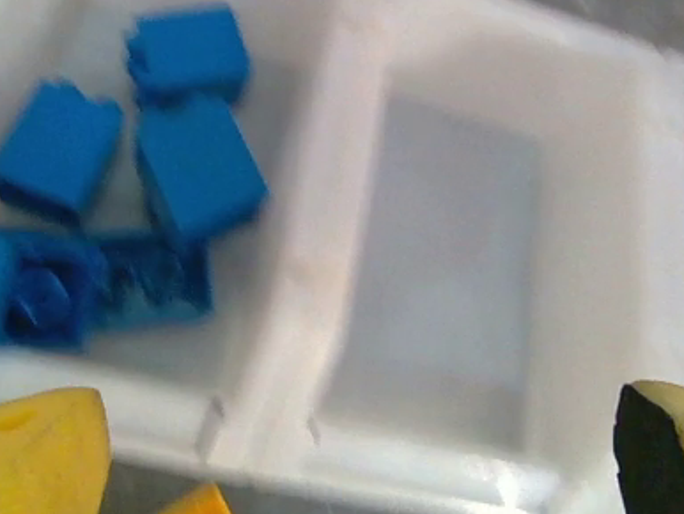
Would a right-to-left scan of this photo reach the blue lego located at (50,162) before the blue brick located at (204,186)?
a: no b: yes
a
If the arm is centered on the blue lego located at (50,162) and needs to be centered on the blue brick located at (204,186), does it move right or left in the camera view?
a: left b: right
b
